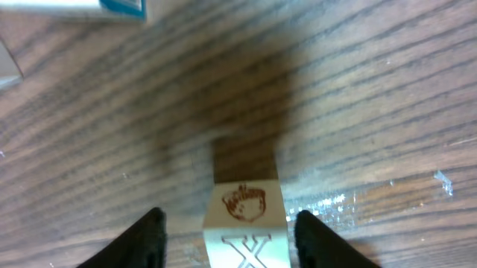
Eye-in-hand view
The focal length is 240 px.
- Could you work out how far sideways the hand has to go to line up with the cream cube at (246, 234) in millimetres?
- It comes to 4 millimeters to the right.
